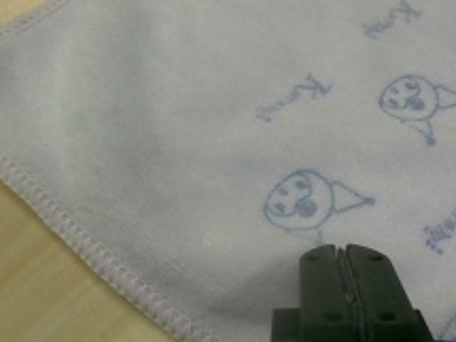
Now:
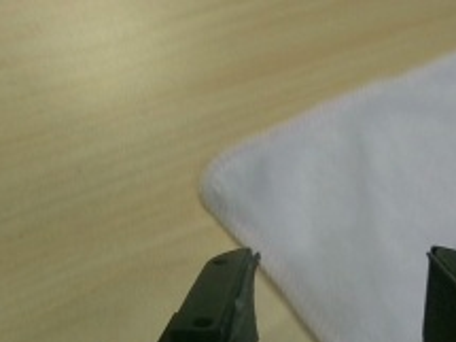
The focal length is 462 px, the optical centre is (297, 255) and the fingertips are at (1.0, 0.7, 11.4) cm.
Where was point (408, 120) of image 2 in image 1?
out of view
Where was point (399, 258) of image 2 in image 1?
[179, 133]
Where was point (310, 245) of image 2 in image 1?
[64, 140]
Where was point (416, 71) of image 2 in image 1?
out of view
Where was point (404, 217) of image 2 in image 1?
[191, 89]
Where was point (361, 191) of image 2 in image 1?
[136, 68]
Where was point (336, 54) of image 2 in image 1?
out of view
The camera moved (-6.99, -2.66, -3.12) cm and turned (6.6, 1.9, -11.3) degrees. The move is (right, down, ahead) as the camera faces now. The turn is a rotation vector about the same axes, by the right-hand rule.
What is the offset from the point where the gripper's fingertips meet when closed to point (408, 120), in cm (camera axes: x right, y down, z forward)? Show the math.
In image 1: out of view, so can't triangulate
Depth: about 20.6 cm
Right of the camera = (x - centre x) * depth / focal length = (408 - 297) * 20.6 / 462 = 4.9 cm
Down from the camera = (y - centre y) * depth / focal length = (120 - 255) * 20.6 / 462 = -6.0 cm
From the fingertips = (right, down, depth) - fingertips = (4.9, -6.0, 20.6) - (1.0, 0.7, 11.4) = (3.9, -6.7, 9.2) cm
Between the fingers? no
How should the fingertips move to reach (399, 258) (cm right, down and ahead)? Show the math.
In image 1: (179, 133)
Lens distortion: small
Corrected for the turn = (179, 133) rotated by (-6.6, -1.9, 11.3) degrees = (187, 166)
Disparity in x = 187 - 399 = -212 px
Pixels from centre = 187 - 297 = -110 px
Depth = (focal length * move right - pixels from centre * move ahead) / disparity = (462 * (-6.99) - (-110) * (-3.12)) / (-212) = (-3229.38 - 343.2) / (-212) = -3572.58 / (-212) = 16.9 cm
Right of the camera = (x - centre x) * depth / focal length = (399 - 297) * 16.9 / 462 = 3.7 cm
Down from the camera = (y - centre y) * depth / focal length = (258 - 255) * 16.9 / 462 = 0.1 cm
From the fingertips = (right, down, depth) - fingertips = (3.7, 0.1, 16.9) - (1.0, 0.7, 11.4) = (2.7, -0.6, 5.5) cm
Between the fingers? no
